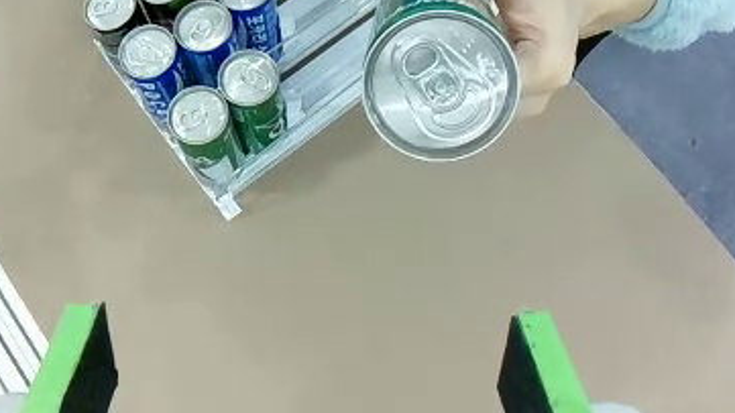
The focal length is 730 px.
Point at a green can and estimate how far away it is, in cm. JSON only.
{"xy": [249, 74], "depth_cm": 61.3}
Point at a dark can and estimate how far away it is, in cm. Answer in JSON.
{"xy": [149, 51], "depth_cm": 62.4}
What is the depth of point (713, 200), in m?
1.601
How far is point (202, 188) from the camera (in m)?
0.728
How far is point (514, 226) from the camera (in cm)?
69.6
